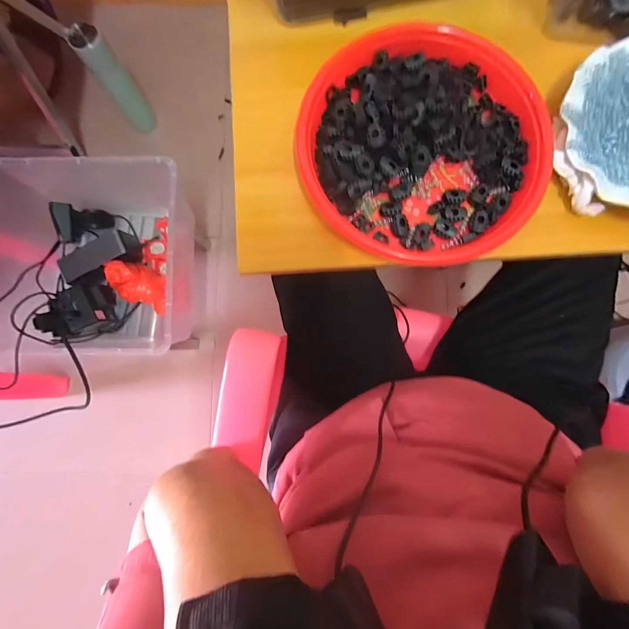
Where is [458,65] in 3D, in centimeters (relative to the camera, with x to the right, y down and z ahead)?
(15.0, -26.1, 32.7)

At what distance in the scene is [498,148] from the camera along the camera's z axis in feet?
1.017

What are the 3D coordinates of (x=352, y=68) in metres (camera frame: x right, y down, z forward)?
(0.039, -0.254, 0.324)

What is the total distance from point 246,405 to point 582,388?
0.400m

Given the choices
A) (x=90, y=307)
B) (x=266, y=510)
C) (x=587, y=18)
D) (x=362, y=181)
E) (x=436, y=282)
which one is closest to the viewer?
(x=266, y=510)

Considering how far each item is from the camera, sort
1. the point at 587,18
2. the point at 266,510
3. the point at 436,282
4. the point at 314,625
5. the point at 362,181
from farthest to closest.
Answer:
the point at 436,282
the point at 587,18
the point at 362,181
the point at 266,510
the point at 314,625

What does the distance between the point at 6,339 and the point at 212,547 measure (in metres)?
0.586

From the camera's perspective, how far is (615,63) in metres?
0.311

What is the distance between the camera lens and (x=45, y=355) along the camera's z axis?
70.8 centimetres

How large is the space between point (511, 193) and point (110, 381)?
3.152ft

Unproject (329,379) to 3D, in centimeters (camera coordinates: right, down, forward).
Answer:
(2.5, 11.0, 52.7)

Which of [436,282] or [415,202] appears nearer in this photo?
[415,202]

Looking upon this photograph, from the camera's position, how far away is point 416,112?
30.1 cm

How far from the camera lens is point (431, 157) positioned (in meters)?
0.314

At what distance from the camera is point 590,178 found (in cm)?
29.7

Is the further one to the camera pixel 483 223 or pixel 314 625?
pixel 483 223

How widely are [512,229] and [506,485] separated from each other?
0.719 ft

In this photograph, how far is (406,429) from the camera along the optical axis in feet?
0.977

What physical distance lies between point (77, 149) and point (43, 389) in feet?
2.012

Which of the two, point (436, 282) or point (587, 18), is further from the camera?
point (436, 282)

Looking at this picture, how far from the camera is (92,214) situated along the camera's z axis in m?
0.607

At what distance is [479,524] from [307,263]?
261 millimetres

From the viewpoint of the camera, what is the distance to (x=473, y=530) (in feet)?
0.684
